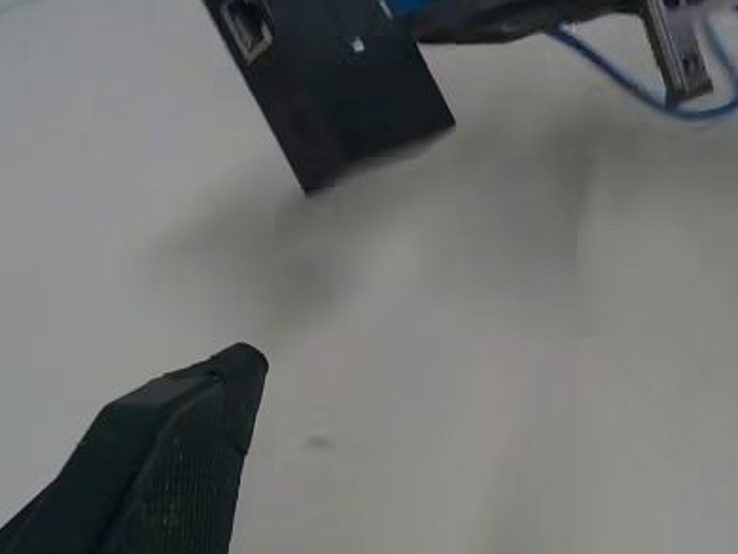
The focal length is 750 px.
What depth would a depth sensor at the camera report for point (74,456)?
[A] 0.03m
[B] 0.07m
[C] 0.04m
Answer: B
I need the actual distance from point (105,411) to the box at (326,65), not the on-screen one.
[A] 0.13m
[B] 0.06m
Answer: A
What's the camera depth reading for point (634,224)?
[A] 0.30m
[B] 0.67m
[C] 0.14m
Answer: A
